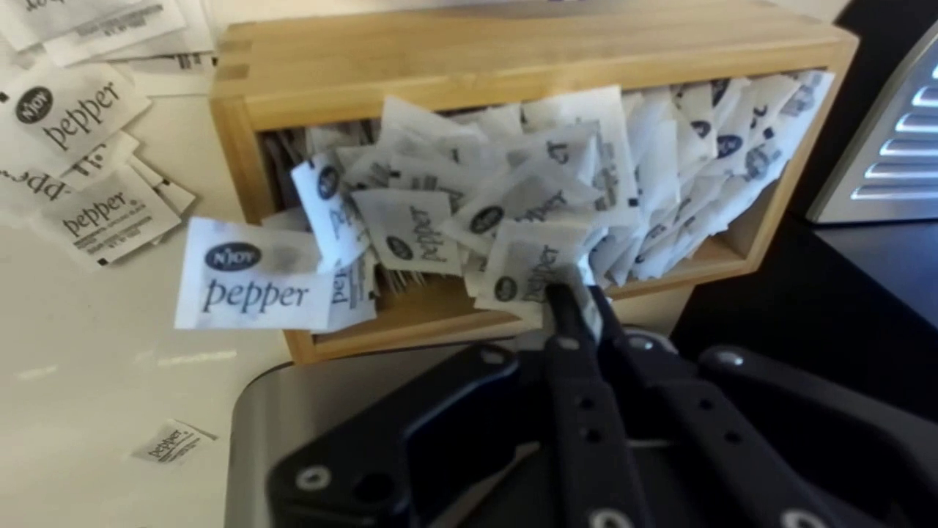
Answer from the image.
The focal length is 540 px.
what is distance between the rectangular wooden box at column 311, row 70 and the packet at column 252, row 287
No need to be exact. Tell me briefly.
roughly 6 centimetres
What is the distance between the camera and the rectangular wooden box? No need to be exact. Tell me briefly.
Maybe 13 centimetres.
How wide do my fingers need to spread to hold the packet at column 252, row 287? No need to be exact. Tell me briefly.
Probably around 3 centimetres.
